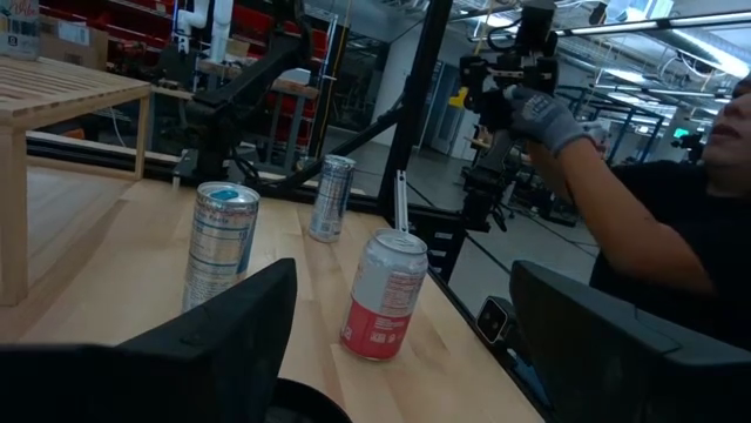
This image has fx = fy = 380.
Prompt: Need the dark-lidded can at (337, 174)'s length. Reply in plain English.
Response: Around 14.2 cm long.

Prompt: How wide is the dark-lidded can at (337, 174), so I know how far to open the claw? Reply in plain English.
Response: 4.7 cm, roughly.

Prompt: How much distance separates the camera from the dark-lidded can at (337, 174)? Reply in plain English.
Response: It's roughly 60.0 cm from the lens.

